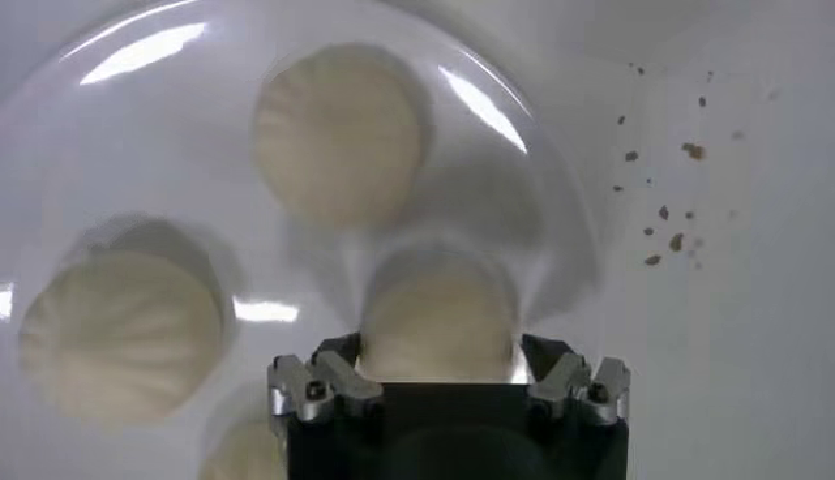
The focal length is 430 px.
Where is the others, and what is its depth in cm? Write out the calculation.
Location: (121, 333)
Endpoints: (54, 405), (186, 273)
Size in pixels = √((186 − 54)² + (405 − 273)²) = 187 px
Real size ≈ 9.3 cm
Depth = focal length × real size / size in pixels = 430 × 9.3 / 187 = 21.4 cm
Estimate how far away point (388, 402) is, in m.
0.154
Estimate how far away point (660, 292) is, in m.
0.264
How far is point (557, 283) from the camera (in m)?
0.244
